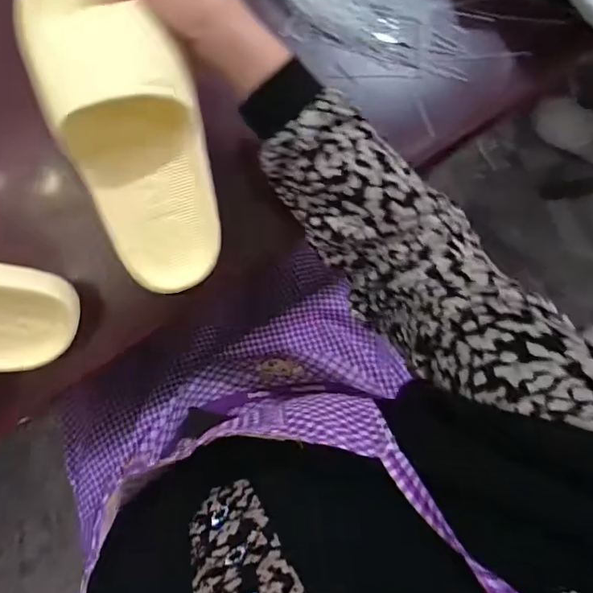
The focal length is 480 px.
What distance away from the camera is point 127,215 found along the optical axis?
340 millimetres

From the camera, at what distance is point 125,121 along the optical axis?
0.354m

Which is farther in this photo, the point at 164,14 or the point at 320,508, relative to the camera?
the point at 320,508

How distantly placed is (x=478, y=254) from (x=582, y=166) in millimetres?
1236

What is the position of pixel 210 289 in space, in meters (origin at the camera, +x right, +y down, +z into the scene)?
(-0.117, -0.013, 0.636)

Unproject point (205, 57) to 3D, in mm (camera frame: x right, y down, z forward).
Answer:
(-65, -173, 315)

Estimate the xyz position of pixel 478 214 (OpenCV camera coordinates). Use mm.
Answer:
(526, -259, 1491)

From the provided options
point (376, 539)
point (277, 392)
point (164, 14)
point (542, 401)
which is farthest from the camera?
point (277, 392)

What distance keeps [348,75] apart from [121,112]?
227mm

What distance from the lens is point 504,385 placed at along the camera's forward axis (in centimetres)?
26.4

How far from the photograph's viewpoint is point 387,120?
45.0cm

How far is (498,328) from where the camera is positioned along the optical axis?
0.933 feet

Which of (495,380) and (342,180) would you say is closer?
(495,380)

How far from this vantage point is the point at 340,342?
2.046 ft

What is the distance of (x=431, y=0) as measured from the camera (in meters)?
0.455

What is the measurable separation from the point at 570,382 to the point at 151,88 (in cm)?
28.4

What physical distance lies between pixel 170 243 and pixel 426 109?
28.1 centimetres

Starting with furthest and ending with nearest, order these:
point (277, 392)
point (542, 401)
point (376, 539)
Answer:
point (277, 392) → point (376, 539) → point (542, 401)

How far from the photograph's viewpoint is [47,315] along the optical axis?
1.181 ft

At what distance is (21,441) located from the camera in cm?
111.6

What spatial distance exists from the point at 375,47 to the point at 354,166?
0.614 feet

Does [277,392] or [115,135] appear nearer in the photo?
[115,135]

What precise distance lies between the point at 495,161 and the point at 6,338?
1.349 meters
